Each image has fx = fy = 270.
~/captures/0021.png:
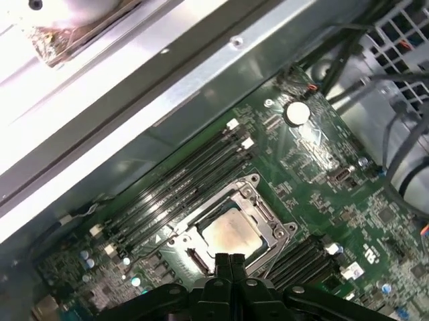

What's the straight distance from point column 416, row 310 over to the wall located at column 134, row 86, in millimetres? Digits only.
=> 303
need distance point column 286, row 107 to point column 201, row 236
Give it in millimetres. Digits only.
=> 138
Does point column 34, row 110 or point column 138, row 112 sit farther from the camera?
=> point column 34, row 110
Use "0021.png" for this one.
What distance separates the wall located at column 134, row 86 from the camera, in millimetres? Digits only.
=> 92
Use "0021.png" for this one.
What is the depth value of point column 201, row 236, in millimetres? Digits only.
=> 233
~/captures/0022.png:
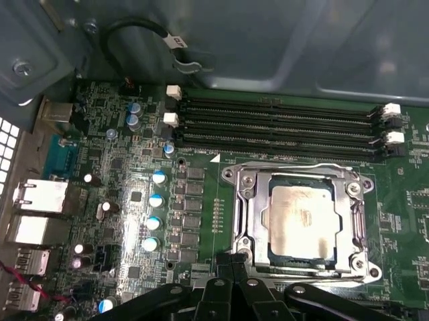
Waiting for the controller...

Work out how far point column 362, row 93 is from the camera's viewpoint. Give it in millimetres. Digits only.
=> 189
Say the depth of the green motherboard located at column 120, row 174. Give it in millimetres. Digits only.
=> 176
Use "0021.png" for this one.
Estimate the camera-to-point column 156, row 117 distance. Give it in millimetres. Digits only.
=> 93
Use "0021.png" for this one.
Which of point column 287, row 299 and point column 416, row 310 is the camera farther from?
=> point column 416, row 310
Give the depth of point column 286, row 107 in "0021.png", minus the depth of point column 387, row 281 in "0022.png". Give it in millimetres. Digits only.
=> 75
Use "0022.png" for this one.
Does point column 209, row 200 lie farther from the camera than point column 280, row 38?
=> Yes.
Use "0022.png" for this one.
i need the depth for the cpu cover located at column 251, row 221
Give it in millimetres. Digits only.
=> 165
